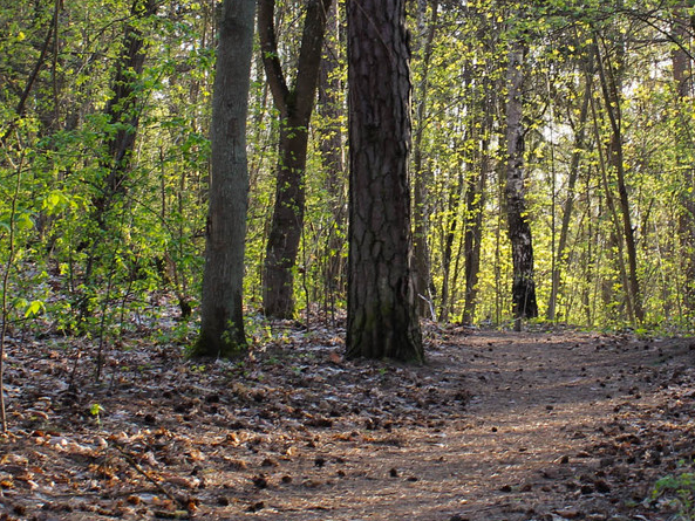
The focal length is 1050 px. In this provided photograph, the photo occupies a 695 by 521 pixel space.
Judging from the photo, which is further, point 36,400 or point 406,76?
point 406,76

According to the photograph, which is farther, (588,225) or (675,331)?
(588,225)

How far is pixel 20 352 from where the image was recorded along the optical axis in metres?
9.91

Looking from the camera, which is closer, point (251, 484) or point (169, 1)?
point (251, 484)

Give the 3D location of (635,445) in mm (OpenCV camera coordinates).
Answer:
(1942, 1231, 7076)

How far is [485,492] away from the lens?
6.48 meters

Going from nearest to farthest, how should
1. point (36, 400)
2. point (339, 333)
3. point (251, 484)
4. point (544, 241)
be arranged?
point (251, 484)
point (36, 400)
point (339, 333)
point (544, 241)

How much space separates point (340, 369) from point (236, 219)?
1.93 metres

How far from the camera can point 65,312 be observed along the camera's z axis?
8210 mm

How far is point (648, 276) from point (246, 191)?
22294 millimetres

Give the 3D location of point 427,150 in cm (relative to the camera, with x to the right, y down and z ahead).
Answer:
(154, -212, 1991)

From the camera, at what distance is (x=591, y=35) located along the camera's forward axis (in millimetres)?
14669

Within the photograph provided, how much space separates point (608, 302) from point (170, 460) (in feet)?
75.5

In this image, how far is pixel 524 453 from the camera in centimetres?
750

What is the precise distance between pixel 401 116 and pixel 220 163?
79.1 inches

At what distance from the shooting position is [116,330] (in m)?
8.62

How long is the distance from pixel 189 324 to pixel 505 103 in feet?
36.5

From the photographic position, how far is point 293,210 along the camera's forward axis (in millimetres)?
13908

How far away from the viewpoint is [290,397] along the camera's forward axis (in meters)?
8.89

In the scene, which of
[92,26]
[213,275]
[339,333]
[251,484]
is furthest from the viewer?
[92,26]

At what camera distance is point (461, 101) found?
21627 mm

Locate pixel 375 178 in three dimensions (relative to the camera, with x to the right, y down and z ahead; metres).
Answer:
(0.29, -0.82, 10.35)

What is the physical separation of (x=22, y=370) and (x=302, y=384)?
2.33 meters
